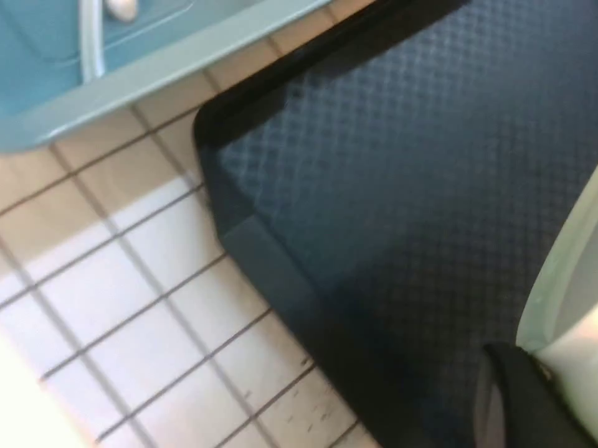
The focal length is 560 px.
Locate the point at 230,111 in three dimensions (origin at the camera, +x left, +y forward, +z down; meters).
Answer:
(0.039, 0.325, -0.065)

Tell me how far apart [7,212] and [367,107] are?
20.9 centimetres

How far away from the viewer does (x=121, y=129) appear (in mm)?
306

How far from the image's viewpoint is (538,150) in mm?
388

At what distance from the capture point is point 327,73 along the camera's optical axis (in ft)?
1.146

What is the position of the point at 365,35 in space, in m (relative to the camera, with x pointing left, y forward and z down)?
(-0.043, 0.364, -0.122)

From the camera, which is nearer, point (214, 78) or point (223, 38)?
point (223, 38)

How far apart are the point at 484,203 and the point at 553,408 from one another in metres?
0.292

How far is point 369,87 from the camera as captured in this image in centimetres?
35.6

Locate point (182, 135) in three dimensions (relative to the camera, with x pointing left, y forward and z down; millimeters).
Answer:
(64, 315, -49)

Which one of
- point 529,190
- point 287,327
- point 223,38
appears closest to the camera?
point 223,38

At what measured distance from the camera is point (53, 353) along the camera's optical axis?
0.274 meters

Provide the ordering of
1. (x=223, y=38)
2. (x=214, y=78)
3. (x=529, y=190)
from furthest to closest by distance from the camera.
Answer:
(x=529, y=190), (x=214, y=78), (x=223, y=38)

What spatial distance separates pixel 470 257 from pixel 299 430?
0.149m

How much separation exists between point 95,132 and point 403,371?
0.703 feet

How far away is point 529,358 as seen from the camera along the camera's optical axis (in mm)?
100

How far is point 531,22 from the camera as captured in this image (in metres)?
0.412

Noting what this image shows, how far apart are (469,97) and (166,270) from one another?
0.230m

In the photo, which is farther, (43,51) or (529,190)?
(529,190)

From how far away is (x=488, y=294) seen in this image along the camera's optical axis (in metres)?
0.348

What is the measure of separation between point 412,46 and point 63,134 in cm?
24.4

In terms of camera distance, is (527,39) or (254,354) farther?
(527,39)

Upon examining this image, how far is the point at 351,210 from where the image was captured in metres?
0.335
